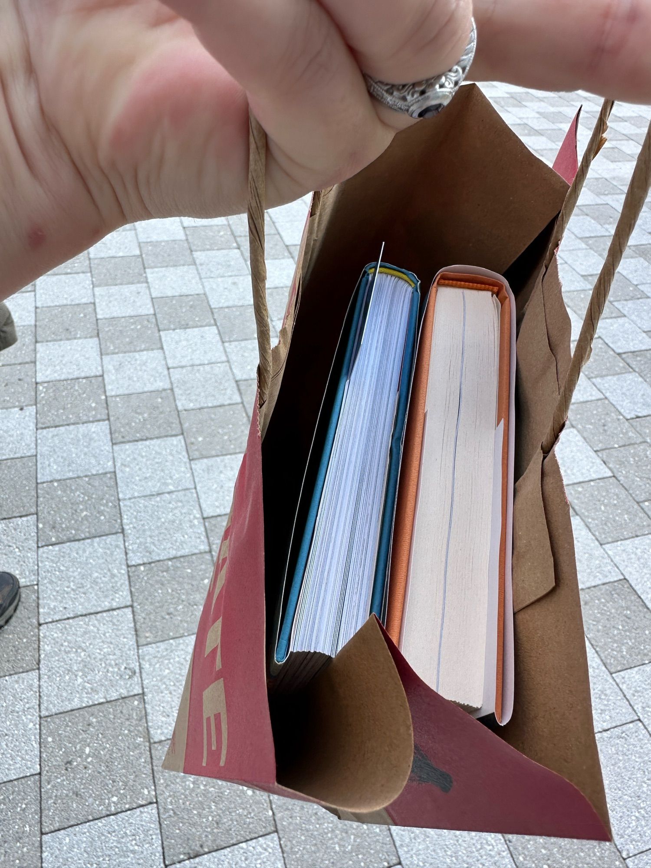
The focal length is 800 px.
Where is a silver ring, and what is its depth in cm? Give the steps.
Position in the image: (425, 88)
Endpoints: (383, 104), (471, 62)
Size in pixels = sqrt((471 - 383)^2 + (104 - 62)^2) = 98 px
Physical size ≈ 2.1 cm
Depth = focal length * physical size / size in pixels = 800 * 2.1 / 98 = 17.1 cm
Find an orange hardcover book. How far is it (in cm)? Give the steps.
Position in the image: (452, 485)
Endpoints: (455, 700), (462, 270)
Size in pixels = sqrt((462 - 455)^2 + (700 - 270)^2) = 430 px
Physical size ≈ 14.8 cm
Depth = focal length * physical size / size in pixels = 800 * 14.8 / 430 = 27.5 cm
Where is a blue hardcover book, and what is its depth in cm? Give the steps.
Position in the image: (351, 478)
Endpoints: (306, 679), (393, 266)
Size in pixels = sqrt((393 - 306)^2 + (679 - 266)^2) = 422 px
Physical size ≈ 14.9 cm
Depth = focal length * physical size / size in pixels = 800 * 14.9 / 422 = 28.2 cm
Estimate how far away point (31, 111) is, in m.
0.236
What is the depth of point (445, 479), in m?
0.289
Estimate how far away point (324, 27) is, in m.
0.162
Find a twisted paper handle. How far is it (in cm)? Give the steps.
Position in the image: (258, 251)
Endpoints: (251, 115), (261, 404)
Size in pixels = sqrt((261 - 251)^2 + (404 - 115)^2) = 289 px
Physical size ≈ 7.0 cm
Depth = focal length * physical size / size in pixels = 800 * 7.0 / 289 = 19.4 cm
